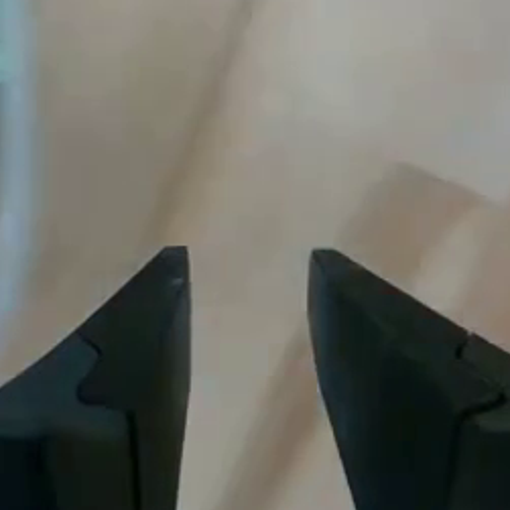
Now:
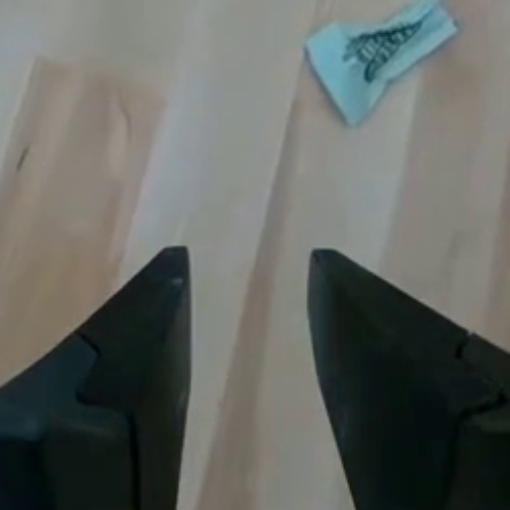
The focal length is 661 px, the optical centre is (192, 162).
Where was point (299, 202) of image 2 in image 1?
out of view
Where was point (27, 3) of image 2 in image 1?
out of view
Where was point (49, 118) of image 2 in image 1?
out of view
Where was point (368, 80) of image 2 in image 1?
out of view
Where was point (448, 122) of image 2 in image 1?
out of view
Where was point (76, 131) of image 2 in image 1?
out of view
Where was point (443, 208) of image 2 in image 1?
out of view
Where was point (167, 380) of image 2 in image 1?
on the gripper
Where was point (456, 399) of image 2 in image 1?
on the gripper
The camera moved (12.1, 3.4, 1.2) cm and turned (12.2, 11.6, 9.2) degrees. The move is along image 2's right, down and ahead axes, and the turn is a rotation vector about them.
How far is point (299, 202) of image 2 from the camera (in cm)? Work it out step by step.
In image 1: out of view, so can't triangulate
Depth: about 22.7 cm
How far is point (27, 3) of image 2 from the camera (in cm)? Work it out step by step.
In image 1: out of view, so can't triangulate
Depth: about 21.1 cm
